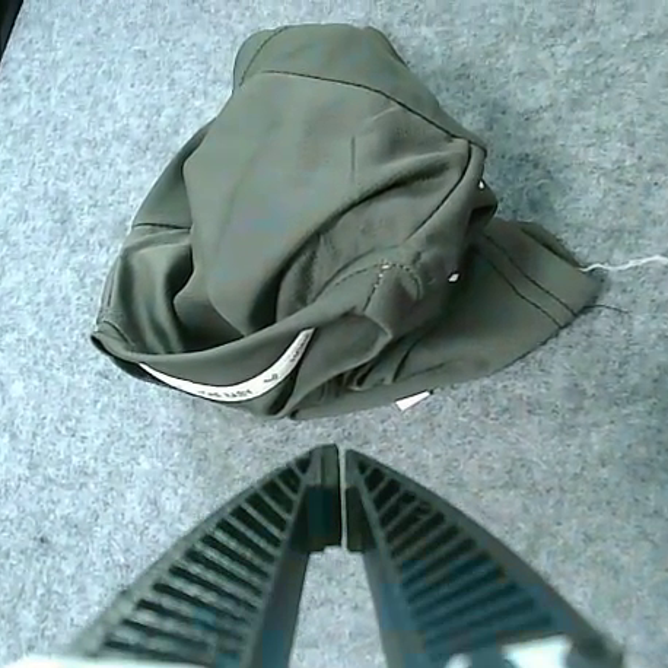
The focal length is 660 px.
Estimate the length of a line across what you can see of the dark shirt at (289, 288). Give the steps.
Actual size ~ 13.2 cm
Endpoints: (178, 390), (465, 129)
Size in the image = sqrt((465 - 178)**2 + (390 - 129)**2) = 388 px
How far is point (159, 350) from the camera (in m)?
0.256
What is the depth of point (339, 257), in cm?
19.8
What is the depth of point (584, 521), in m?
0.221
